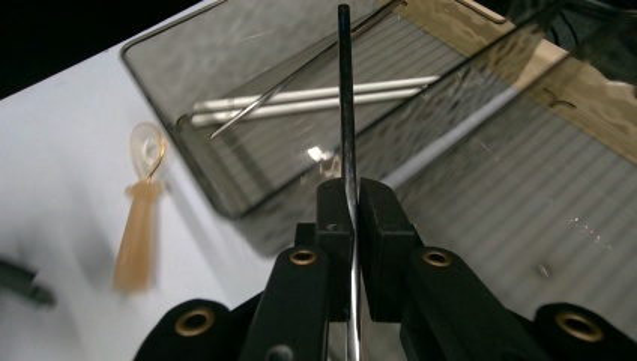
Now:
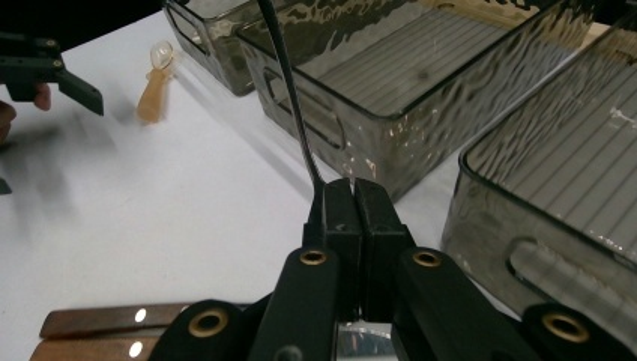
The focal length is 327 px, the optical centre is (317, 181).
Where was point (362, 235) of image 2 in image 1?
on the gripper
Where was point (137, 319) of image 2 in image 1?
out of view
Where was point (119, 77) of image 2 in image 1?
[84, 170]
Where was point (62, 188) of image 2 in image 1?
out of view
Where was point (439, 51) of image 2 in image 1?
[562, 214]
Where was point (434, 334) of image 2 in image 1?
on the gripper
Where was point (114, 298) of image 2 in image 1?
out of view
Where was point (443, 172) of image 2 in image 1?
out of view
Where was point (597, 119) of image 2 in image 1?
out of view
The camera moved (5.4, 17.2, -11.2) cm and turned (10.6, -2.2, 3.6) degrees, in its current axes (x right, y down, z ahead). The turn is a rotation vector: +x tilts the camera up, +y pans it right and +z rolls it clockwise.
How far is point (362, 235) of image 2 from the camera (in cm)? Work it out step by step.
In image 1: it moves with the camera, so can't triangulate
Estimated depth ≈ 8.0 cm
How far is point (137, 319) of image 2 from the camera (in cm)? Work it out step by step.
In image 1: out of view, so can't triangulate
Estimated depth ≈ 17.9 cm
